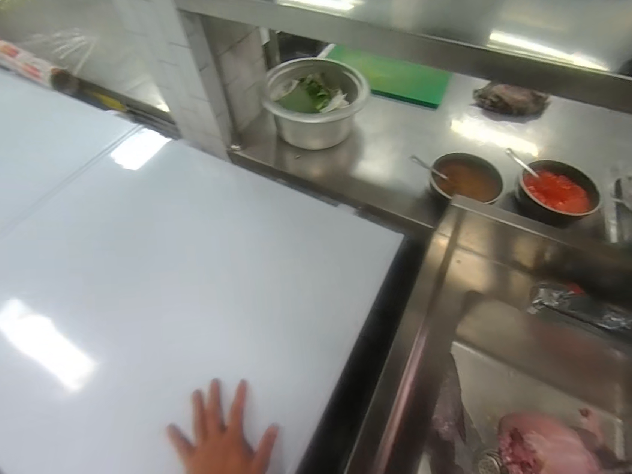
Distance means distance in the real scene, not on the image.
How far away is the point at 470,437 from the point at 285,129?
93.1cm

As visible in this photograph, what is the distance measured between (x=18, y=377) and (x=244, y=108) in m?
0.944

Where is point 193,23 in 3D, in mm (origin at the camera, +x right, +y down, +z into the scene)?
(-257, -448, 608)

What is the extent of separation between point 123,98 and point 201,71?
1.836 feet

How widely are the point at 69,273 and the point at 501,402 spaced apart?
4.146ft

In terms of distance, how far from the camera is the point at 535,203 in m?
0.674

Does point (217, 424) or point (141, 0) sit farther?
point (141, 0)

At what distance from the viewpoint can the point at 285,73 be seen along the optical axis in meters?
0.851

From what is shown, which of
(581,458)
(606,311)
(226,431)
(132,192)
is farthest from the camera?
(132,192)

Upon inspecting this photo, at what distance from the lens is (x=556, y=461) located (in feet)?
2.219

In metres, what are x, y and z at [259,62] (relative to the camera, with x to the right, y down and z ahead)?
(-0.167, -0.523, 0.867)

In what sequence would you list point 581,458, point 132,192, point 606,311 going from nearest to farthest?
point 606,311 < point 581,458 < point 132,192

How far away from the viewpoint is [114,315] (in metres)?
0.949

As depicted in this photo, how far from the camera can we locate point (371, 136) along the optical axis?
0.892m

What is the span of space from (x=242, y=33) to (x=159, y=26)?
0.222 metres

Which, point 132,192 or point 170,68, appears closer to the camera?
point 170,68

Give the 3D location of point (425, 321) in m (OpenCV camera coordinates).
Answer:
(0.211, 0.163, 0.558)

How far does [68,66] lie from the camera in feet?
3.697

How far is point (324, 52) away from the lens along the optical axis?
2.872ft

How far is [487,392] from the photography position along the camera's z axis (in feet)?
2.540

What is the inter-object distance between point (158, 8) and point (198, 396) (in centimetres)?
75.1

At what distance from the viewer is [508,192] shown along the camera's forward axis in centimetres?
73.6

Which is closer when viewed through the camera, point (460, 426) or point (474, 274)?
point (474, 274)
